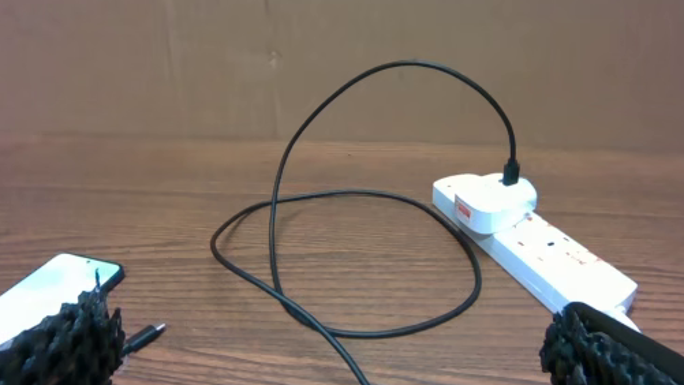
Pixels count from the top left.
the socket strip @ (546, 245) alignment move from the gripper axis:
right: 168 mm / down: 147 mm
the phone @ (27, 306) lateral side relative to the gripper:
left
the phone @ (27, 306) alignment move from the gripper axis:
left: 248 mm / down: 174 mm
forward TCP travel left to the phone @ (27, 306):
191 mm
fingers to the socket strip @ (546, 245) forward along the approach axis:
237 mm
